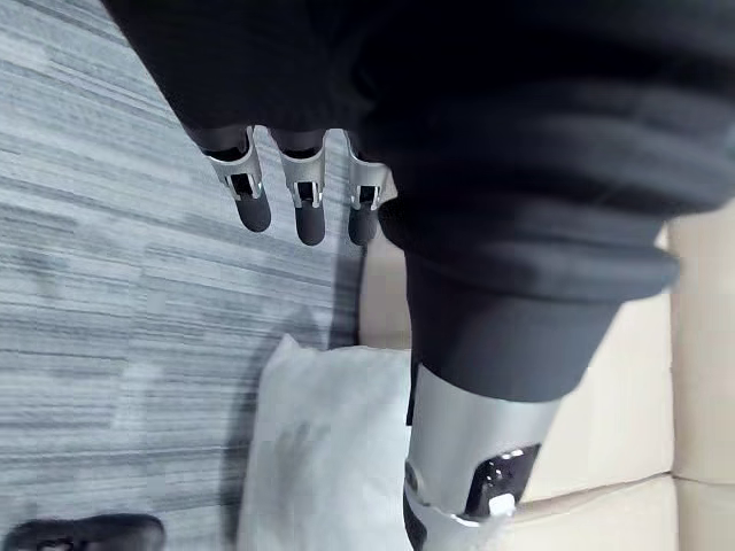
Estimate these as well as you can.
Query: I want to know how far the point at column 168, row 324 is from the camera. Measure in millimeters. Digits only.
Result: 503
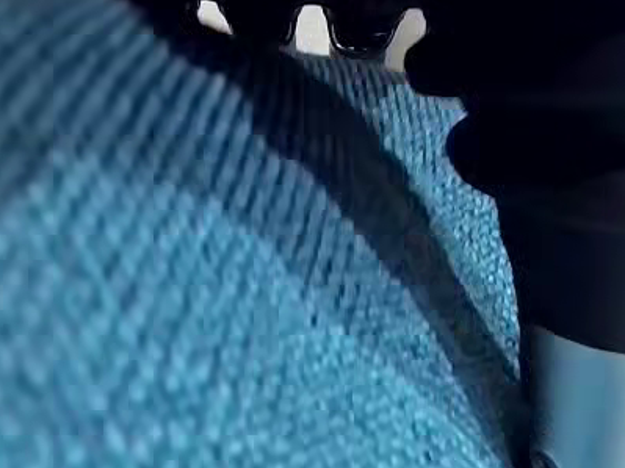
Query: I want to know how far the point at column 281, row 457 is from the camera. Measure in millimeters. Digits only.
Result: 72
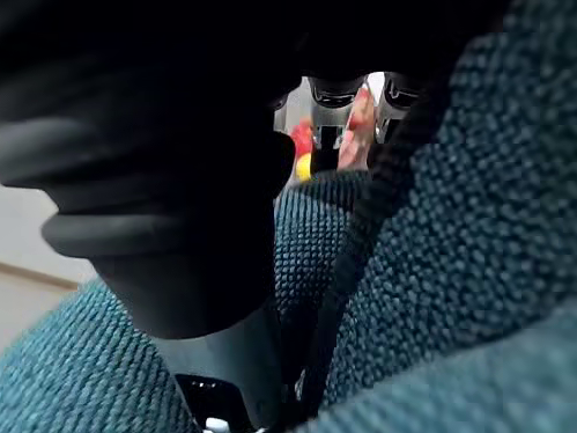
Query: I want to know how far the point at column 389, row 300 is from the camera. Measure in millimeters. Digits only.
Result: 66
